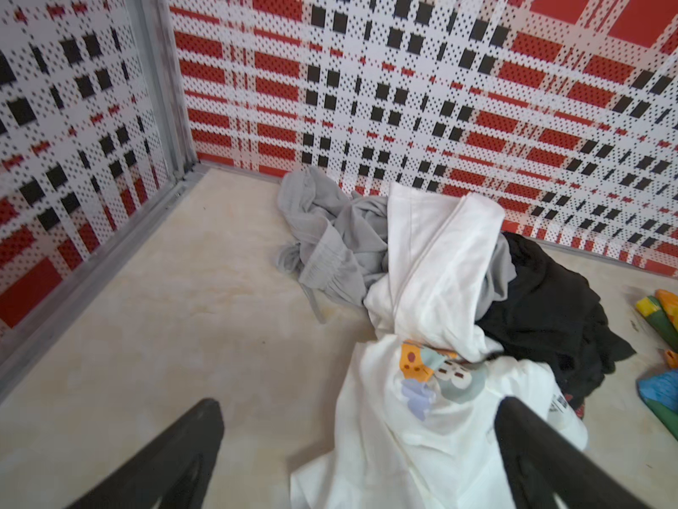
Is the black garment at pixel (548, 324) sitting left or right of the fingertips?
right
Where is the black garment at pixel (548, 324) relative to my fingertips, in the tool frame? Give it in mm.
right by 194 millimeters; down by 101 millimeters; forward by 161 millimeters
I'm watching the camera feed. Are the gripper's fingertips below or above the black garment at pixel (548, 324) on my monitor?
below
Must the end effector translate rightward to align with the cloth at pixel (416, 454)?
yes
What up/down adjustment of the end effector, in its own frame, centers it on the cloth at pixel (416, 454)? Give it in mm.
down by 143 millimeters
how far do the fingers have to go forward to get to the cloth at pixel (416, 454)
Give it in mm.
70 millimeters
